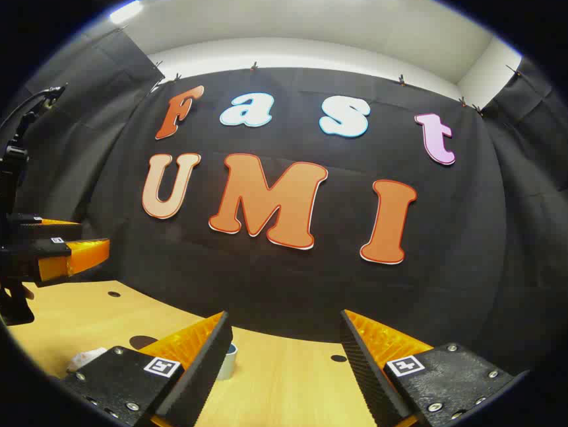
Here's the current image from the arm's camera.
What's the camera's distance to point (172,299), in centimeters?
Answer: It's about 64.1 cm away.
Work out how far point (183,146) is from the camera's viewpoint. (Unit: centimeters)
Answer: Close to 73.5 cm.
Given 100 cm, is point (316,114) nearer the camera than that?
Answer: yes
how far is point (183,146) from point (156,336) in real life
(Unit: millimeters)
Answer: Looks like 756 mm.
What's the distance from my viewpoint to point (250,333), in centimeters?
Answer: Roughly 59.3 cm from the viewpoint.
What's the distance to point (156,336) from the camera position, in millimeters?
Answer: 387 mm.
